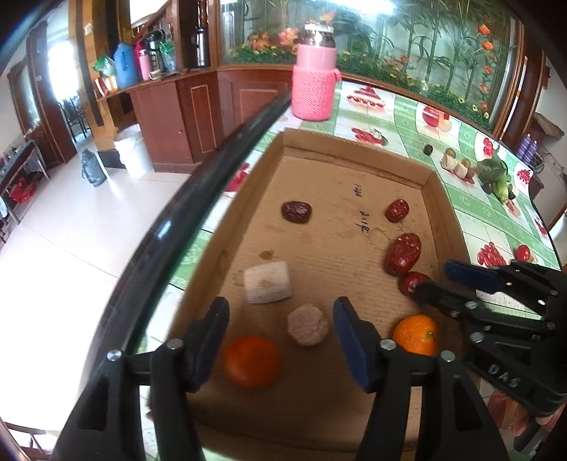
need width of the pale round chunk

Roughly 25mm.

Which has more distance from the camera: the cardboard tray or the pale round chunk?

The farther one is the cardboard tray.

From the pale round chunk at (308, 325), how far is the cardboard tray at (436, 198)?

It's about 209mm.

